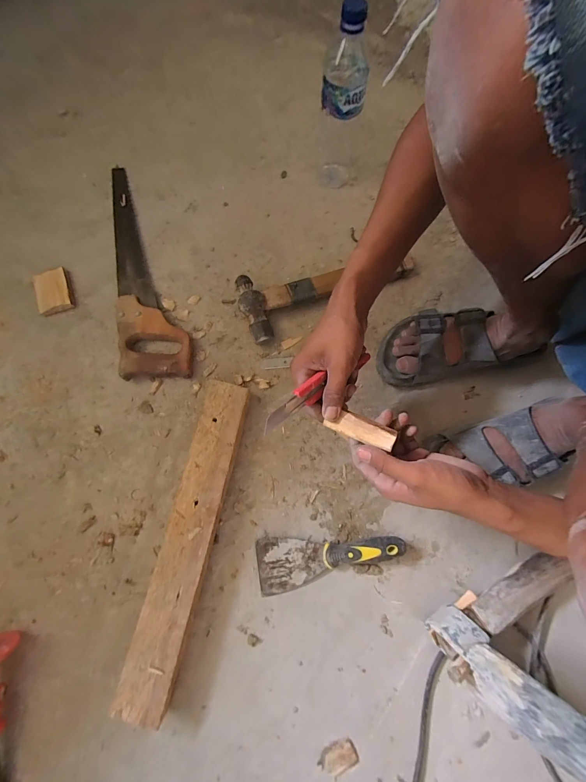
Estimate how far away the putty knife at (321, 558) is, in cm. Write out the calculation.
Opposite edges: (255, 552), (406, 550)
Actual size across the line of sight ≈ 20.4 cm
Size in the image = sqrt((406 - 255)^2 + (552 - 550)^2) = 151 px
Focal length ≈ 310 px
Distance from the camera = focal length * actual size / size in the image = 310 * 20.4 / 151 = 41.9 cm
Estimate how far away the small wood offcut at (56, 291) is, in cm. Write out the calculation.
Opposite edges: (48, 270), (59, 313)
Actual size across the line of sight ≈ 7.3 cm
Size in the image = sqrt((59 - 48)^2 + (313 - 270)^2) = 44 px
Distance from the camera = focal length * actual size / size in the image = 310 * 7.3 / 44 = 51.4 cm
